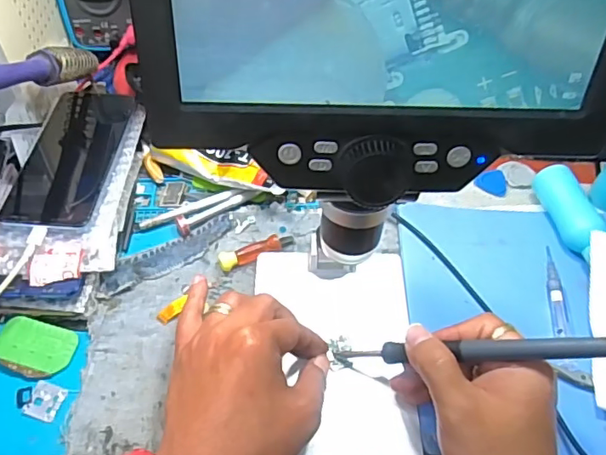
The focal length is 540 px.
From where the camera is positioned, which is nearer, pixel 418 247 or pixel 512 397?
pixel 512 397

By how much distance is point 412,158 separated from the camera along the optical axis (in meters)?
0.22

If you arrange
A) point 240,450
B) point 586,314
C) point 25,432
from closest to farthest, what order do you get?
point 240,450 → point 25,432 → point 586,314

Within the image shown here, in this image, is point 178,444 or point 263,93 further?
point 178,444

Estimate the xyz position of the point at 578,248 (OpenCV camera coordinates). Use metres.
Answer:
(0.228, 0.017, 0.452)

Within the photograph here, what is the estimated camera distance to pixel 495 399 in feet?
1.03

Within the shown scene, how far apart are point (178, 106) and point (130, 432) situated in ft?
0.88

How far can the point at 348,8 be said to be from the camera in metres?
0.18

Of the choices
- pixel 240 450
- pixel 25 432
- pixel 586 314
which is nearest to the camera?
pixel 240 450

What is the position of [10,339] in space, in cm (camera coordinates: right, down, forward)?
(-22.4, 8.5, 40.8)

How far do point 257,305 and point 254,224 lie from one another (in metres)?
0.12

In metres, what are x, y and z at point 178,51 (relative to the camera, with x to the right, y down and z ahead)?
(-0.046, -0.065, 0.193)

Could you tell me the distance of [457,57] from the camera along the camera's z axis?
196mm

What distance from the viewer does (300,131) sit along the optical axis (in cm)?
21.5

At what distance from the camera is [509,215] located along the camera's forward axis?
19.20 inches

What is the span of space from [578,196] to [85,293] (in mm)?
418

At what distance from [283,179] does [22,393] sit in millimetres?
293

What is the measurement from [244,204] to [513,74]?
319 mm

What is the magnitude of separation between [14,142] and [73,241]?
128 millimetres

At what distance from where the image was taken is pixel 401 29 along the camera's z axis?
0.622 feet

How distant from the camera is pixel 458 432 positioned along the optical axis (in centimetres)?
31.3

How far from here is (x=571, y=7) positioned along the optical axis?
18.5 cm

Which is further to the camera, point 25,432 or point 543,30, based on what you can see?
point 25,432
